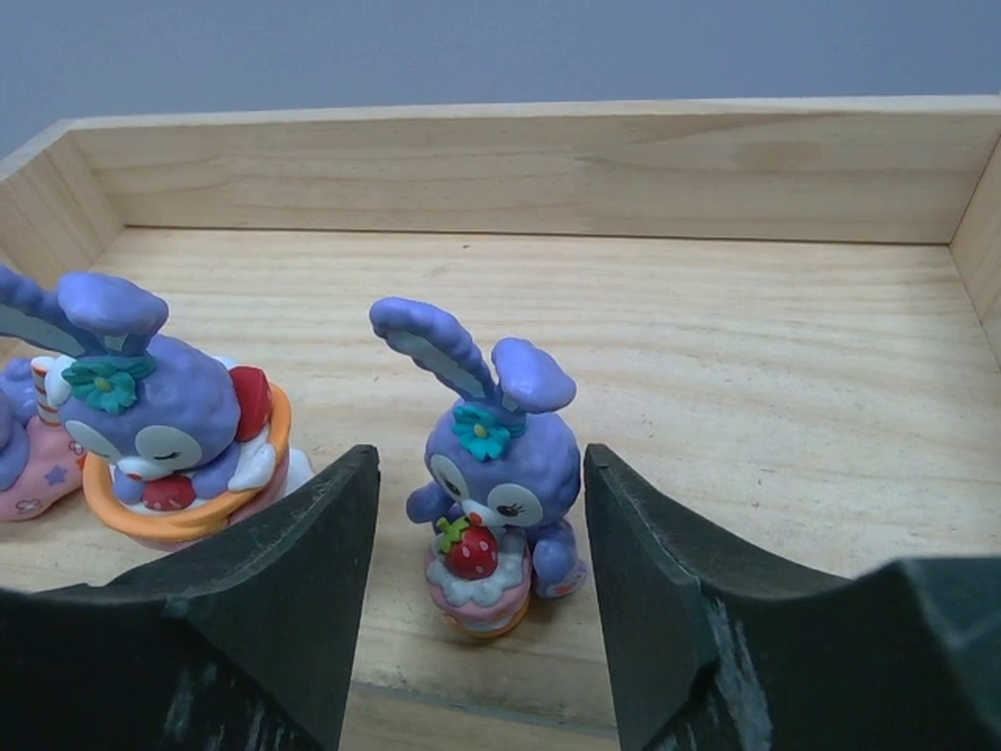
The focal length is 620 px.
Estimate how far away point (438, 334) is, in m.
0.109
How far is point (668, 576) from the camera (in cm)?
7.5
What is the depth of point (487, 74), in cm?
41.9
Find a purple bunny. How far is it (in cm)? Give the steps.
Location: (144, 399)
Opposite edges: (59, 421), (168, 337)
Apparent size = √((168 − 59)² + (421 − 337)²) = 138 px
Real size ≈ 2.9 cm
Depth = focal length × real size ÷ apparent size = 620 × 2.9 ÷ 138 = 13.0 cm
